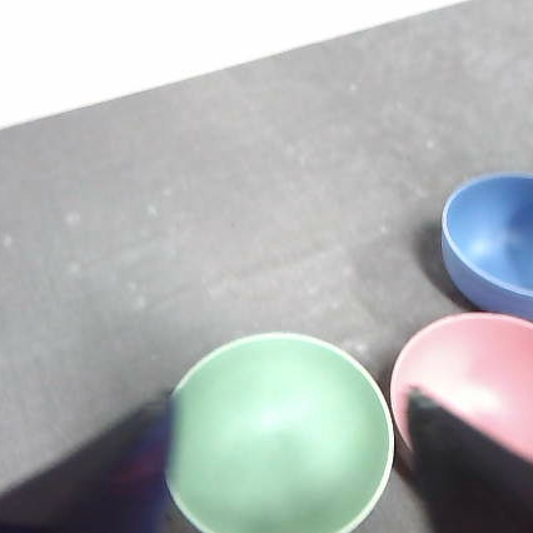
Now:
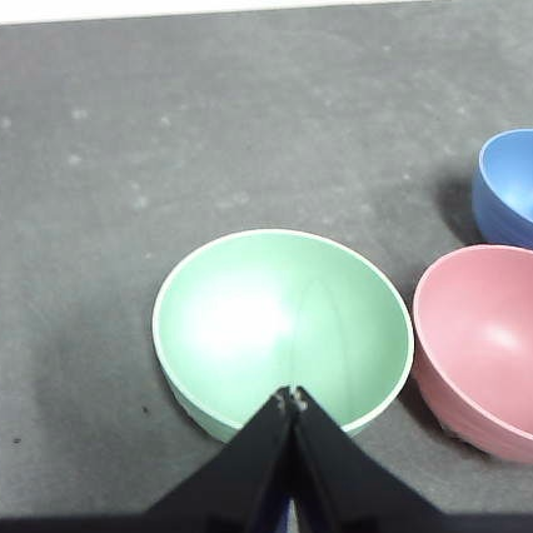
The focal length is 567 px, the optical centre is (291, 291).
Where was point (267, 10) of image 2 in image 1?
[233, 66]
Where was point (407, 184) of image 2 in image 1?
[384, 237]
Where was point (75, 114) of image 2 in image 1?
[69, 219]
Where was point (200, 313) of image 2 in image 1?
[204, 423]
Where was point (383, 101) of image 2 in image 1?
[354, 149]
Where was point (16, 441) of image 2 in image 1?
out of view
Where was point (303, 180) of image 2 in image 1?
[286, 252]
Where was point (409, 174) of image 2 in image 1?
[386, 226]
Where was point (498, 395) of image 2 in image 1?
hidden
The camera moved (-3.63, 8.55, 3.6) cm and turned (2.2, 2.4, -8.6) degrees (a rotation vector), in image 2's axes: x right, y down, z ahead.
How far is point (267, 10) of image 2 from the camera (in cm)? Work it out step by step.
Same point in image 1: (233, 66)
Lens distortion: small
Without the rotation = (233, 66) rotated by (-2.2, -2.4, 8.6) degrees = (242, 82)
Disparity in y = 82 - 10 = 72 px
Pixels from centre = 82 - 291 = -209 px
Depth = (focal length × move down - pixels from centre × move ahead) / disparity = (567 × 8.55 - (-209) × 3.6) / 72 = (4847.85 - (-752.4)) / 72 = 5600.25 / 72 = 77.8 cm
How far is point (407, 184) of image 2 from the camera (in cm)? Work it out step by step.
Same point in image 1: (384, 237)
Lens distortion: small
Without the rotation = (384, 237) rotated by (-2.2, -2.4, 8.6) degrees = (365, 272)
Disparity in y = 272 - 184 = 88 px
Pixels from centre = 272 - 291 = -19 px
Depth = (focal length × move down - pixels from centre × move ahead) / disparity = (567 × 8.55 - (-19) × 3.6) / 88 = (4847.85 - (-68.4)) / 88 = 4916.25 / 88 = 55.9 cm
